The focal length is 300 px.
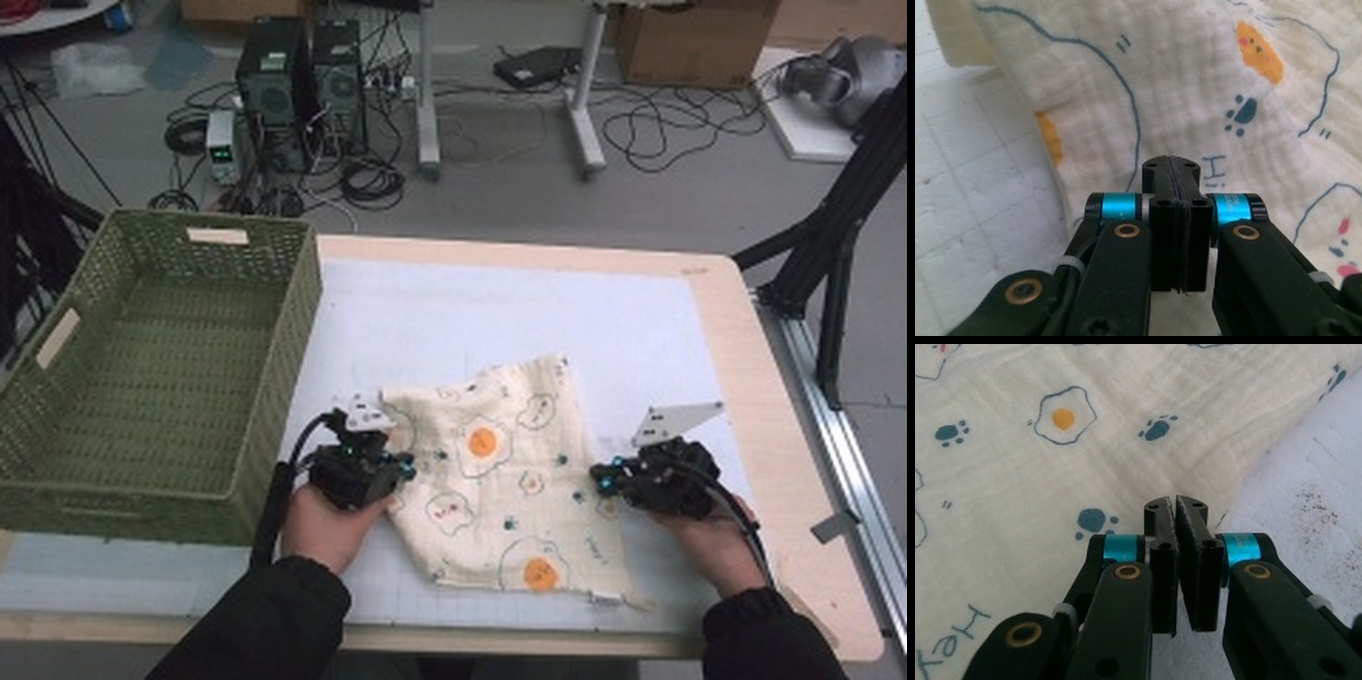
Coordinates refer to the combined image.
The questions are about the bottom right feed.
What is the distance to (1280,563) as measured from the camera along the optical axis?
0.08 meters

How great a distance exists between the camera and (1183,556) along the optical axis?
85mm

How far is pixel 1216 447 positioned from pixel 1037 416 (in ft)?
0.28

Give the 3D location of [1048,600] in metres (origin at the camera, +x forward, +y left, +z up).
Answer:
(0.104, 0.031, -0.031)

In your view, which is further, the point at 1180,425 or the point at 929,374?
the point at 929,374

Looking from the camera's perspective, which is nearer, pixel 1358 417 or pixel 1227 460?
pixel 1227 460

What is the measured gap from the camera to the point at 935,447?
5.55 inches

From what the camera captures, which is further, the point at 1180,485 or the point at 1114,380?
the point at 1114,380

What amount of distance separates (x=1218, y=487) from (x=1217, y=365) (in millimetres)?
67

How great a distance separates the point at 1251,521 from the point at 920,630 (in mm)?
126

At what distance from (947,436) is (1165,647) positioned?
134mm

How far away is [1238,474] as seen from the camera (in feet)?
0.35

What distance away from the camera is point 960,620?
10.7cm

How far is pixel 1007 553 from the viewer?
0.12 meters

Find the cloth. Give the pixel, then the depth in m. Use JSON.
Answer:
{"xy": [1020, 470], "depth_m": 0.132}

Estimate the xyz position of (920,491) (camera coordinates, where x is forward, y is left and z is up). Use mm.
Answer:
(131, 95, 9)

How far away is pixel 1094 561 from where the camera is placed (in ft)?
0.27

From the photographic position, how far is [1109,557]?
8.1 cm
